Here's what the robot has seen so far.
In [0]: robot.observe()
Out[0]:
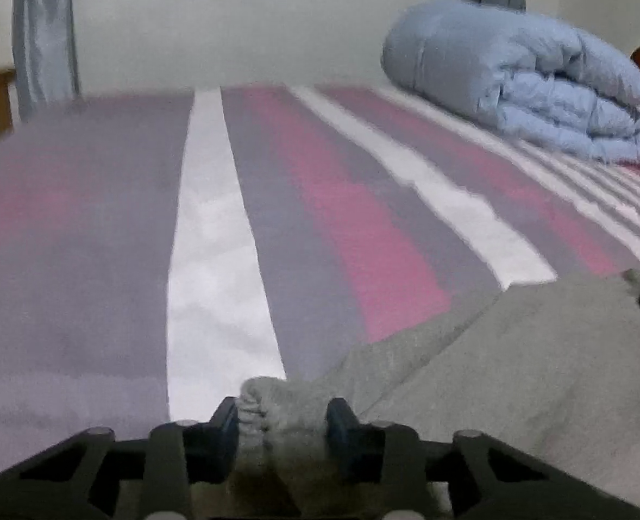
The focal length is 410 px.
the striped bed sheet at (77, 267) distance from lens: 22.0 cm
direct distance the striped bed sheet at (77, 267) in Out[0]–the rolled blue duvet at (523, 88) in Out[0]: 70.1 cm
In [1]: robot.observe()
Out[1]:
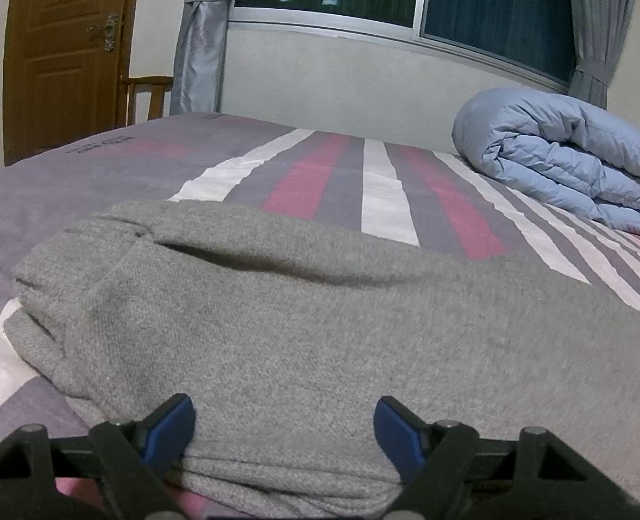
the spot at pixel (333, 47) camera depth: 151.3 cm
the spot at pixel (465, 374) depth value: 17.5 cm
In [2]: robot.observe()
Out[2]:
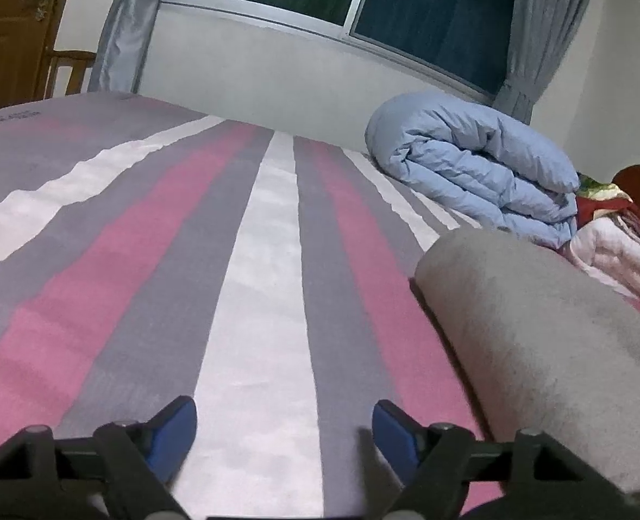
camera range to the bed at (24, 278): 18.7 cm
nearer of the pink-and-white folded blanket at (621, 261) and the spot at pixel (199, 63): the pink-and-white folded blanket at (621, 261)
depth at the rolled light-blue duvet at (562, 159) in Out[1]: 76.7 cm
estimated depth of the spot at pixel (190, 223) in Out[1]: 22.1 cm
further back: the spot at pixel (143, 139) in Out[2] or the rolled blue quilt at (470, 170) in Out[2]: the rolled blue quilt at (470, 170) in Out[2]
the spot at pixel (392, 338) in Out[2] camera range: 25.7 cm
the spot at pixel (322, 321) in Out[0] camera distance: 19.9 cm
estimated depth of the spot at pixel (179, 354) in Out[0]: 17.1 cm
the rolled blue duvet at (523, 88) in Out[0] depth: 59.5 cm
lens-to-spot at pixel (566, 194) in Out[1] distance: 76.7 cm
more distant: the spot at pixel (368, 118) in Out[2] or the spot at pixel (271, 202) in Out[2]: the spot at pixel (368, 118) in Out[2]
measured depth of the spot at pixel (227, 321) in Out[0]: 19.3 cm
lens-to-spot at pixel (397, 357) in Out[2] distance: 23.7 cm
